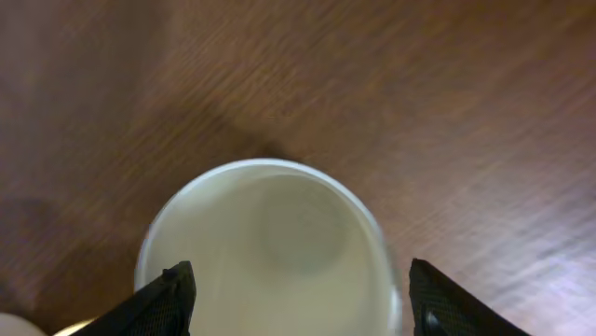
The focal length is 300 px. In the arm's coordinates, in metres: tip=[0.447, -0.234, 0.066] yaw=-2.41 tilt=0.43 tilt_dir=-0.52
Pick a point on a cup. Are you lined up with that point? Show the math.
Cup: at (274, 231)
Where the gripper would land: (314, 227)
Gap right in the image ≈ -0.022 m
Gap up in the image ≈ -0.004 m
Image right, in the arm's axes = (cos(yaw), sin(yaw)) = (cos(-2.41), sin(-2.41)) = (-0.744, -0.668)
Image up, in the arm's axes = (-sin(yaw), cos(yaw)) = (0.668, -0.744)
Move = gap right × image right + gap up × image up = -0.022 × (-0.744, -0.668) + (-0.004) × (0.668, -0.744) = (0.014, 0.018) m
New position = tip + move = (0.447, -0.234) + (0.014, 0.018) = (0.461, -0.216) m
Length of the move = √(0.014² + 0.018²) = 0.023 m
Lined up (within 0.02 m)? 0.023 ≥ 0.02, so no
